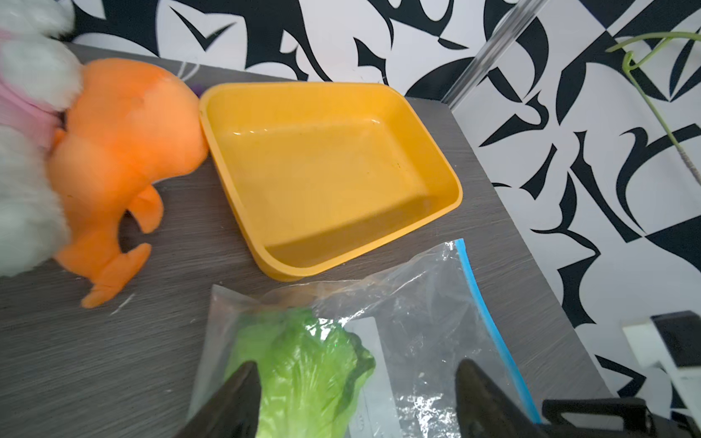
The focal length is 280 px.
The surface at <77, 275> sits 0.256 metres from the camera.
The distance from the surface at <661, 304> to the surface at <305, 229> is 0.613 metres.
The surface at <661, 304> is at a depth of 0.476 metres.
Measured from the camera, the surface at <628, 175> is 0.491 metres away.
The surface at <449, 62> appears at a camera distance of 0.655 metres.
